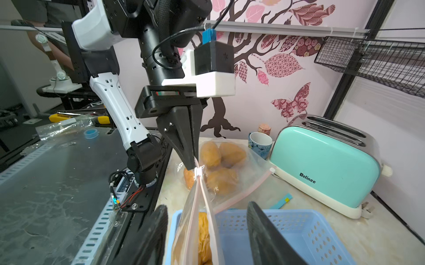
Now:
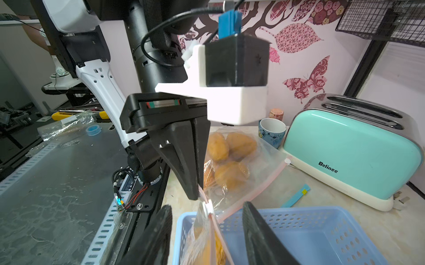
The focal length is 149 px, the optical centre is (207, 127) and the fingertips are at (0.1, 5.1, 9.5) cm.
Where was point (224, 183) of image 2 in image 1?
[215, 185]
